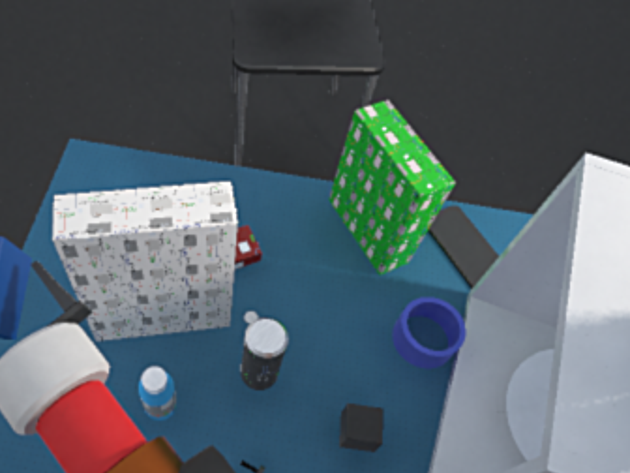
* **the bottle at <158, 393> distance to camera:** 680 millimeters
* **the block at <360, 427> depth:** 746 millimeters
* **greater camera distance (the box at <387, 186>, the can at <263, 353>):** The box
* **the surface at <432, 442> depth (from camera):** 799 millimeters
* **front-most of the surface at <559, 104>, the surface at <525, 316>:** The surface at <525, 316>
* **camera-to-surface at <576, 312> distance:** 555 millimeters
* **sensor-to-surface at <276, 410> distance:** 786 millimeters
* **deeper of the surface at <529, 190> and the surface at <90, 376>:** The surface at <529, 190>
